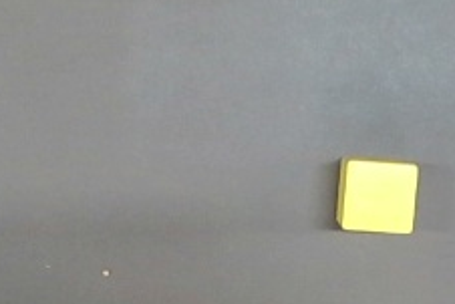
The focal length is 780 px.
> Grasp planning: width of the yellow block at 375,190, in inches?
2.1 in
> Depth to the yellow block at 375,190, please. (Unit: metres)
Looks like 0.542 m.
